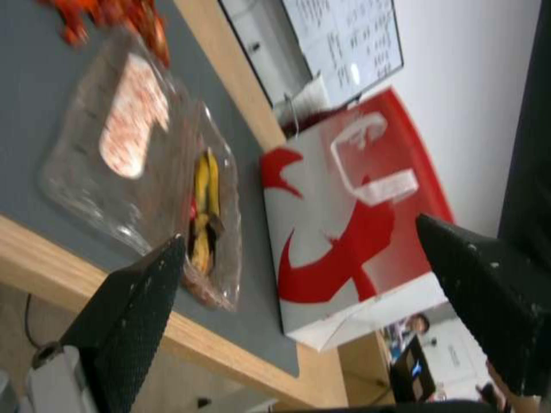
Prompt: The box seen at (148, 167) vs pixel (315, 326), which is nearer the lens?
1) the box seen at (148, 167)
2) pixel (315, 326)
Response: 1) the box seen at (148, 167)

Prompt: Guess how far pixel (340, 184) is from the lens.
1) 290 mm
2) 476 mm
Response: 2) 476 mm

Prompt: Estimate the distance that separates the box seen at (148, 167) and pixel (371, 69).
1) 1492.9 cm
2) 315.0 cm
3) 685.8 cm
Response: 2) 315.0 cm

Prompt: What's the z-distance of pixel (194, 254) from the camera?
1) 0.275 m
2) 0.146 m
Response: 1) 0.275 m

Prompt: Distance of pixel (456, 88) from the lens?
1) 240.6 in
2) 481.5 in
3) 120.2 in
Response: 3) 120.2 in

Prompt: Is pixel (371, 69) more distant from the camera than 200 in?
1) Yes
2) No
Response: 2) No

